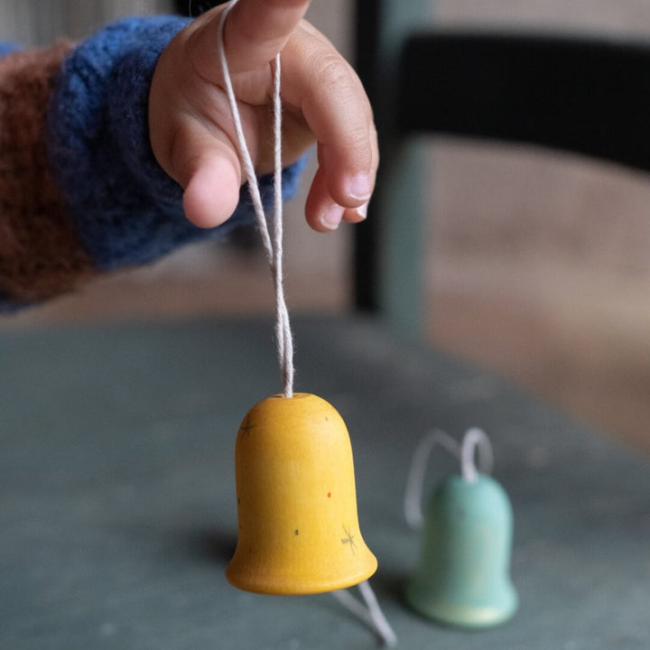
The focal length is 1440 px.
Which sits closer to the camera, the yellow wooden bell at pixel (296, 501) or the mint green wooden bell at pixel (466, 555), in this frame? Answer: The yellow wooden bell
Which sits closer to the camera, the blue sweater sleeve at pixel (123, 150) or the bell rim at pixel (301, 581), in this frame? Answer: The bell rim
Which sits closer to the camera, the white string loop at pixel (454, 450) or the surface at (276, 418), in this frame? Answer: The surface at (276, 418)
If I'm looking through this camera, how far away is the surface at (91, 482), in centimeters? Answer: 51.2 centimeters
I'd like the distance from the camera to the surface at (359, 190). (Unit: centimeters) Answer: 33.6 centimeters
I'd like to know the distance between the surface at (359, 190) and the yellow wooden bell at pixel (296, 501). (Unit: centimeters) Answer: 7.4 centimeters
